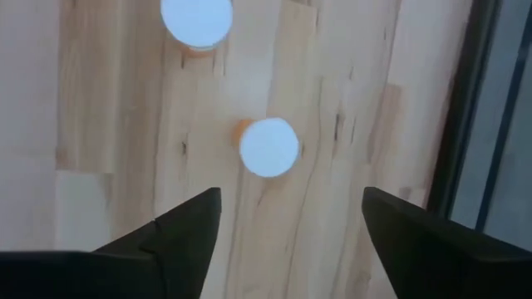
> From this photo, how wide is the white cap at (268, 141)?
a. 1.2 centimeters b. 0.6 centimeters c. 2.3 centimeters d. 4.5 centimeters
d. 4.5 centimeters
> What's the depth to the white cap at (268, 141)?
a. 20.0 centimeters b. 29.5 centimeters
a. 20.0 centimeters
